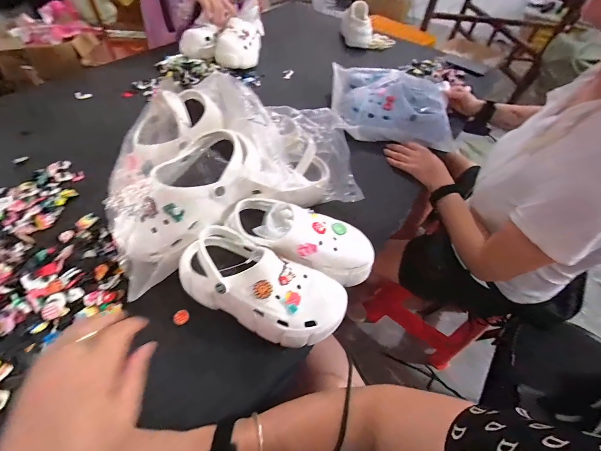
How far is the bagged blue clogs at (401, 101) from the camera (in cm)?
77.6
